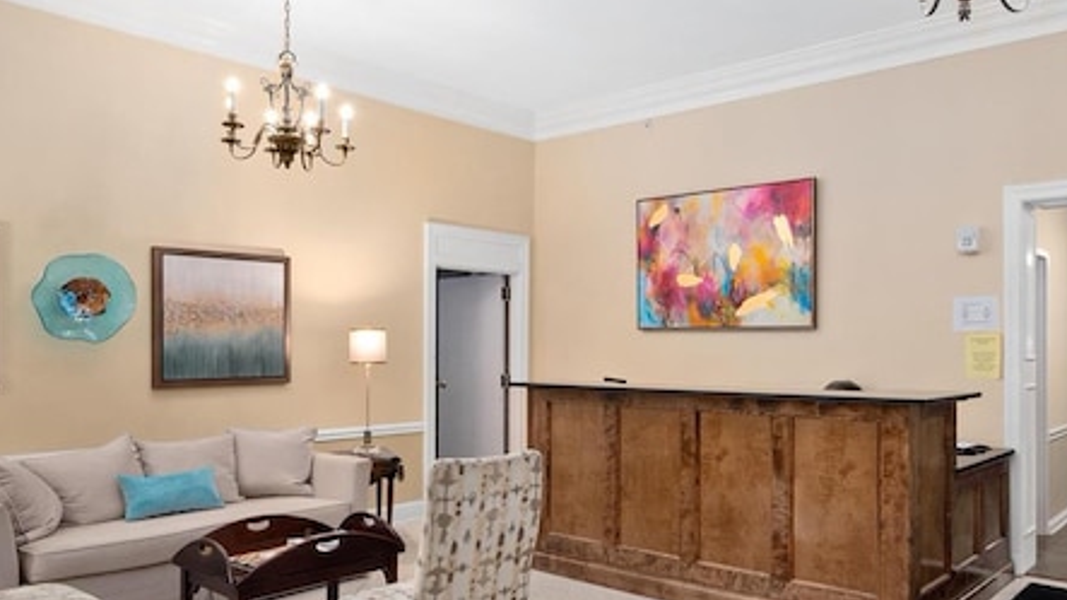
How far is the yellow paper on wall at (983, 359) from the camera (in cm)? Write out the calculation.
Edge pixels: (984, 331), (984, 380)
True span ≈ 29.2 cm
Span in the image = 380 - 331 = 49 px
Focal length ≈ 850 px
Distance = focal length × true span / span in the image = 850 × 29.2 / 49 = 506.5 cm
